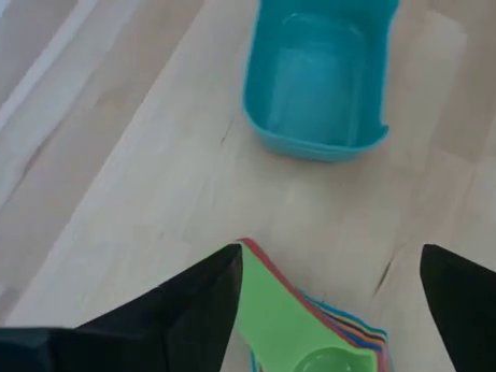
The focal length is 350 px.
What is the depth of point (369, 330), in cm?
21.4
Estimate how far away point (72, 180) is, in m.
0.27
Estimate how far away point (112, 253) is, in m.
0.26
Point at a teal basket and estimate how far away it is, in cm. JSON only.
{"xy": [314, 81], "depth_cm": 30.6}
